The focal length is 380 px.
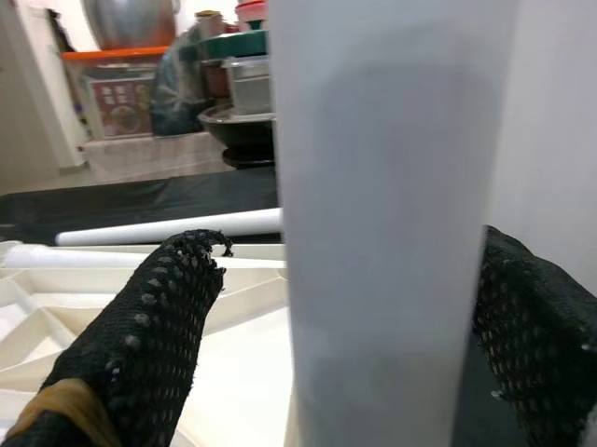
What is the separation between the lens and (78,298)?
42.4cm

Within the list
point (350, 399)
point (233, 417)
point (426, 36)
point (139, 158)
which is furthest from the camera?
point (139, 158)

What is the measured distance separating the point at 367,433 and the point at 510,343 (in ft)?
0.110

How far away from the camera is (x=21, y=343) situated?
361mm

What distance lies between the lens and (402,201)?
0.196 ft

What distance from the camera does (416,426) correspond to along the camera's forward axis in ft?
0.250

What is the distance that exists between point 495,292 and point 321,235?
0.124ft

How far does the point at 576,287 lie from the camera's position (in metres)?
0.067

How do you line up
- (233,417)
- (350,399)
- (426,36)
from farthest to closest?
(233,417)
(350,399)
(426,36)

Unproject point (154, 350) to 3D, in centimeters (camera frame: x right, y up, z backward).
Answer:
(-2.5, -2.3, -6.4)

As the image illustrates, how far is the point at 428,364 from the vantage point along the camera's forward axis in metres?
0.071

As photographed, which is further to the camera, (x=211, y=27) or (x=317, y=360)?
(x=211, y=27)

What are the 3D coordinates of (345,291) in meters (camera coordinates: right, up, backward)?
(0.008, -0.013, -0.068)

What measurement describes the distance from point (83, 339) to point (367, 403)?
54mm

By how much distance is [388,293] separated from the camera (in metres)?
0.066

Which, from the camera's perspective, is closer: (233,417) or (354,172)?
(354,172)

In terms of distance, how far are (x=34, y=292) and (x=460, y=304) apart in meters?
0.497

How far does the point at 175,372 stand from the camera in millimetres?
69

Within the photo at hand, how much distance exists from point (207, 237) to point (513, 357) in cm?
7.0

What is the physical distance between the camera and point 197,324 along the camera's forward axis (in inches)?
3.25

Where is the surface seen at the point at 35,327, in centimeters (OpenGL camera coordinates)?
(-26.5, -11.1, -38.0)

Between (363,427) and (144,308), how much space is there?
5.0 centimetres
